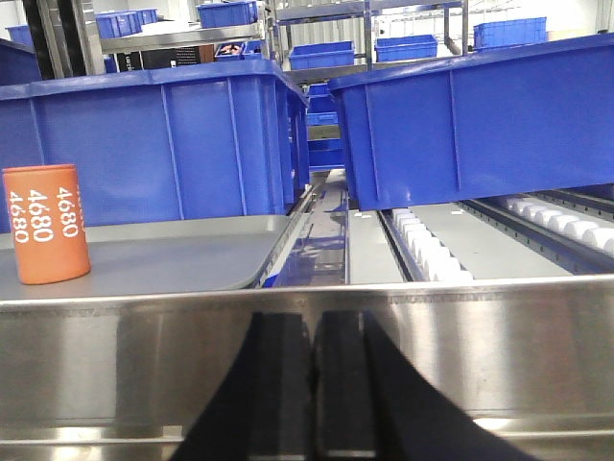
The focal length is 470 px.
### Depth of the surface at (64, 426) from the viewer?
0.242 m

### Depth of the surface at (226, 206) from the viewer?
0.502 m

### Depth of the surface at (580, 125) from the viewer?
0.561 m

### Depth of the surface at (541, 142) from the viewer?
0.572 m

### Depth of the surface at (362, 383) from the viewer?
0.086 m

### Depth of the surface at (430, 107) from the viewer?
0.588 m

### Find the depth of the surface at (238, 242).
0.437 m

